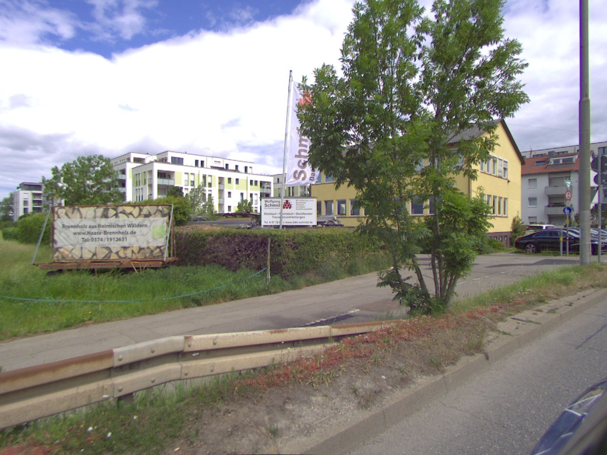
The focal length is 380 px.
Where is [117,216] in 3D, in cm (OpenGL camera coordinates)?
(-736, 42, -1442)

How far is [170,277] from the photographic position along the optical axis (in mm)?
12286

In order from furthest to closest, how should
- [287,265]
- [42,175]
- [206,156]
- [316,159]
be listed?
1. [206,156]
2. [42,175]
3. [287,265]
4. [316,159]

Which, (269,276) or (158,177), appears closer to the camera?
(269,276)

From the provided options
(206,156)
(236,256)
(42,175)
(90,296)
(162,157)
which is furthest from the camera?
(206,156)

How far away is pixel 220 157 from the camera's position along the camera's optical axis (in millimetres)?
77911

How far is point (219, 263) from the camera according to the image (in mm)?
14774

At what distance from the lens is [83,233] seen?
14.3m

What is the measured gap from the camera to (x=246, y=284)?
11896 mm

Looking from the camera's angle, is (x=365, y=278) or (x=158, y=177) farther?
(x=158, y=177)

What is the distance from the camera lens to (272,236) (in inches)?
517

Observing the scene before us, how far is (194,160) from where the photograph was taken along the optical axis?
7380 centimetres

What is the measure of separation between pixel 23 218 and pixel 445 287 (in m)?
46.1

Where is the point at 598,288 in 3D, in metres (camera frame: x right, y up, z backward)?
(6.65, -1.33, -9.10)

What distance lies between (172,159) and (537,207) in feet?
210

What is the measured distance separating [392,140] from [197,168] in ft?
230

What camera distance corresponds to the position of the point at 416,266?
18.2 feet

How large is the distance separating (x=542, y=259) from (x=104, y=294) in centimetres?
2031

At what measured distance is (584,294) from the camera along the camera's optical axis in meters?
8.24

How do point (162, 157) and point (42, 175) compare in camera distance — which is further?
point (162, 157)

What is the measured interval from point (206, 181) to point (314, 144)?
70.5 m

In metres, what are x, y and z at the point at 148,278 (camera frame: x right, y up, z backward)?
(-4.95, -1.56, -11.72)

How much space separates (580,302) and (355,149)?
513 centimetres
